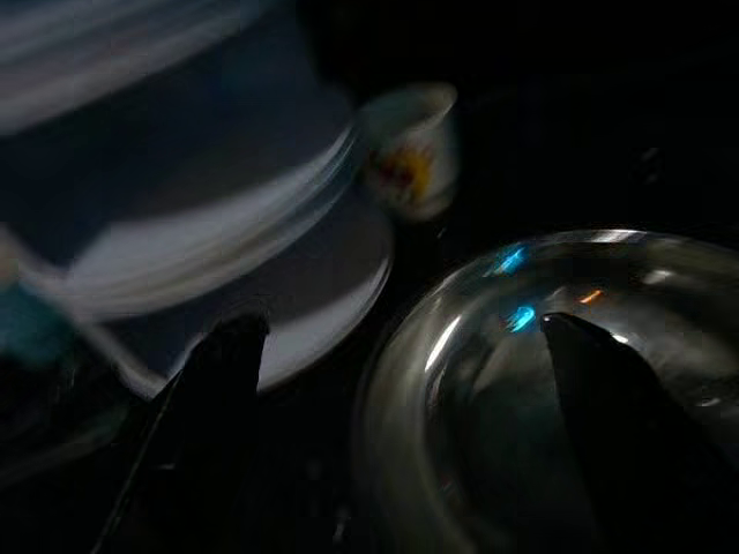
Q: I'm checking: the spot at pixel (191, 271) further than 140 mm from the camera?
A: Yes
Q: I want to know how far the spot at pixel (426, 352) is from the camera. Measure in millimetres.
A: 218
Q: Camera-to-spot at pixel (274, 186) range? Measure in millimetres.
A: 263
